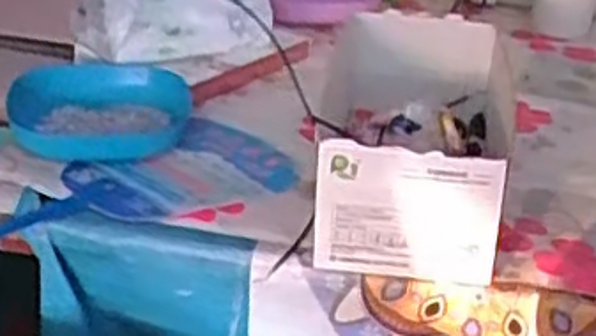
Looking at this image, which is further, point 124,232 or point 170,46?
point 170,46

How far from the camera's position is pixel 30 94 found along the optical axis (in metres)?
0.837

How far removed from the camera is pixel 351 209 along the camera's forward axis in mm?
658

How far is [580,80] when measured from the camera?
1002mm

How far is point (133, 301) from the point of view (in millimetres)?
739

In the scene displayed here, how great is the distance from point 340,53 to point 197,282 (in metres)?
0.270

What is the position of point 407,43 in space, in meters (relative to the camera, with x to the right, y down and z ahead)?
(0.091, -0.104, 0.855)

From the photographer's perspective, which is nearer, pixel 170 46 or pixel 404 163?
pixel 404 163

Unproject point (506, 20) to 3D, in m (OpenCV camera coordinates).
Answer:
(0.226, -0.161, 1.108)

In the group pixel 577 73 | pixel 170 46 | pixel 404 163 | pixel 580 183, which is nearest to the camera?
pixel 404 163

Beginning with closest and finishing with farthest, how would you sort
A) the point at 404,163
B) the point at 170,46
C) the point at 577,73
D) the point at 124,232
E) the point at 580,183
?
1. the point at 404,163
2. the point at 124,232
3. the point at 580,183
4. the point at 170,46
5. the point at 577,73

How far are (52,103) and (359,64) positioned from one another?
0.255 metres

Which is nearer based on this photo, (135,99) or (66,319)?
(66,319)

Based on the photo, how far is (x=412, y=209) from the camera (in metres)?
0.650

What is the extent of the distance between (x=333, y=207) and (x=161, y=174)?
0.550ft

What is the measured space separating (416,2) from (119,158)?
0.516m

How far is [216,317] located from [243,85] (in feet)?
0.822

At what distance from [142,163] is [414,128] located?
205 mm

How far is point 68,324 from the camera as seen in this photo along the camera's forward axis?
0.758 metres

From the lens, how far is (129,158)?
2.555 ft

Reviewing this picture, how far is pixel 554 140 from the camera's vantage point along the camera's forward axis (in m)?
0.869

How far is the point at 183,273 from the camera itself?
0.711 meters

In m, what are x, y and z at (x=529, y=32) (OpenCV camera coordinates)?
(0.249, -0.146, 1.095)
